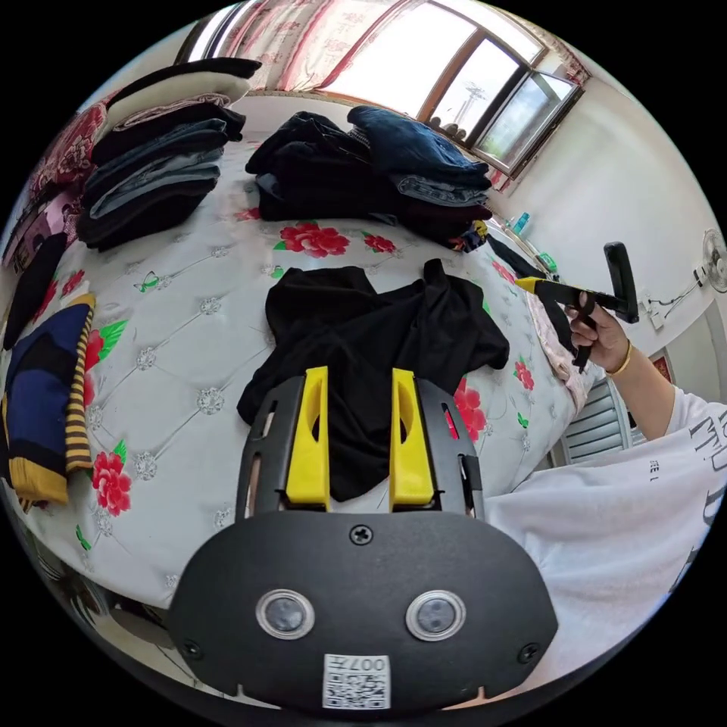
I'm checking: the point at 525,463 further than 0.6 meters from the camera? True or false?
False

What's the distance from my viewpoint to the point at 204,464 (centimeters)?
16.1 centimeters

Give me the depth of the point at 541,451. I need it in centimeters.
32.0 centimeters

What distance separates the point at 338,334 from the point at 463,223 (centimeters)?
52.8 centimeters

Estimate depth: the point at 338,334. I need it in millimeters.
255 millimeters

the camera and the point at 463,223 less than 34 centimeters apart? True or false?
False

